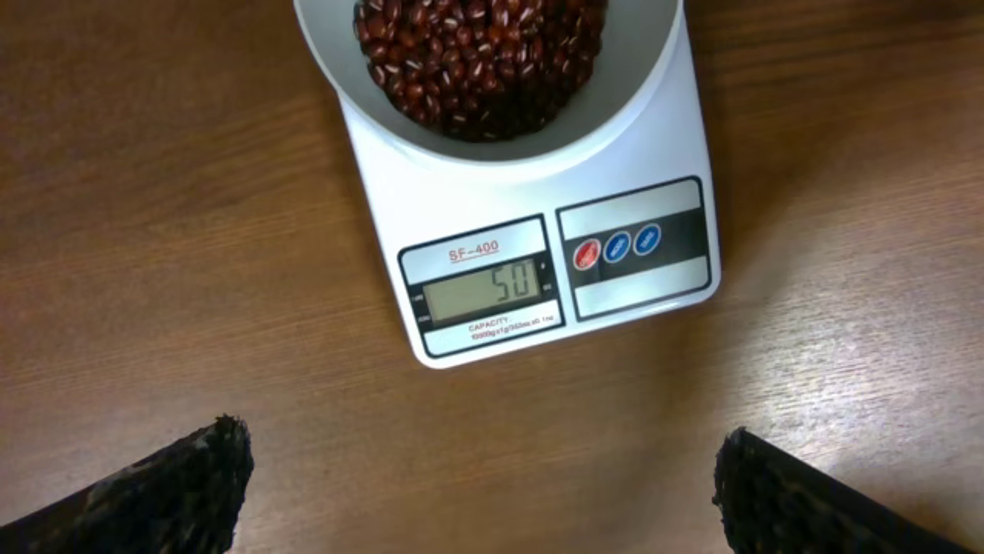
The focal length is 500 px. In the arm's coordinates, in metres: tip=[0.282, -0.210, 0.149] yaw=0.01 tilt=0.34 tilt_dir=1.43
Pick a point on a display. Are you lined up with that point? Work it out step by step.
Display: at (503, 285)
Where the gripper would land: (474, 313)
Gap right in the picture: about 0.013 m
Gap up in the picture: about 0.014 m
Picture right, in the arm's axes = (cos(yaw), sin(yaw)) = (cos(0.01), sin(0.01)) = (1.000, 0.010)
Picture up, in the arm's axes = (-sin(yaw), cos(yaw)) = (-0.010, 1.000)
Move = gap right * picture right + gap up * picture up = 0.013 * (1.000, 0.010) + 0.014 * (-0.010, 1.000) = (0.013, 0.014) m
New position = tip + move = (0.282, -0.210) + (0.013, 0.014) = (0.295, -0.196) m
Length of the move = sqrt(0.013^2 + 0.014^2) = 0.019 m
Lined up (within 0.02 m)? 0.019 < 0.02, so yes
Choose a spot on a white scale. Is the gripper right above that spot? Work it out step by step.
White scale: at (534, 262)
Where the gripper would land: (474, 313)
Gap right in the picture: about 0.027 m
Gap up in the picture: about 0.025 m
Picture right, in the arm's axes = (cos(yaw), sin(yaw)) = (cos(0.01), sin(0.01)) = (1.000, 0.010)
Picture up, in the arm's axes = (-sin(yaw), cos(yaw)) = (-0.010, 1.000)
Move = gap right * picture right + gap up * picture up = 0.027 * (1.000, 0.010) + 0.025 * (-0.010, 1.000) = (0.027, 0.025) m
New position = tip + move = (0.282, -0.210) + (0.027, 0.025) = (0.309, -0.185) m
Length of the move = sqrt(0.027^2 + 0.025^2) = 0.037 m
Lined up (within 0.02 m)? 0.037 >= 0.02, so no
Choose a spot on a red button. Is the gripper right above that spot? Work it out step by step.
Red button: at (589, 251)
Where the gripper would land: (474, 313)
Gap right in the picture: about 0.052 m
Gap up in the picture: about 0.029 m
Picture right, in the arm's axes = (cos(yaw), sin(yaw)) = (cos(0.01), sin(0.01)) = (1.000, 0.010)
Picture up, in the arm's axes = (-sin(yaw), cos(yaw)) = (-0.010, 1.000)
Move = gap right * picture right + gap up * picture up = 0.052 * (1.000, 0.010) + 0.029 * (-0.010, 1.000) = (0.052, 0.030) m
New position = tip + move = (0.282, -0.210) + (0.052, 0.030) = (0.334, -0.180) m
Length of the move = sqrt(0.052^2 + 0.030^2) = 0.060 m
Lined up (within 0.02 m)? 0.060 >= 0.02, so no
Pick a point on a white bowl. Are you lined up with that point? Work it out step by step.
White bowl: at (603, 110)
Where the gripper would land: (474, 313)
Gap right in the picture: about 0.041 m
Gap up in the picture: about 0.081 m
Picture right, in the arm's axes = (cos(yaw), sin(yaw)) = (cos(0.01), sin(0.01)) = (1.000, 0.010)
Picture up, in the arm's axes = (-sin(yaw), cos(yaw)) = (-0.010, 1.000)
Move = gap right * picture right + gap up * picture up = 0.041 * (1.000, 0.010) + 0.081 * (-0.010, 1.000) = (0.040, 0.081) m
New position = tip + move = (0.282, -0.210) + (0.040, 0.081) = (0.322, -0.129) m
Length of the move = sqrt(0.040^2 + 0.081^2) = 0.090 m
Lined up (within 0.02 m)? 0.090 >= 0.02, so no
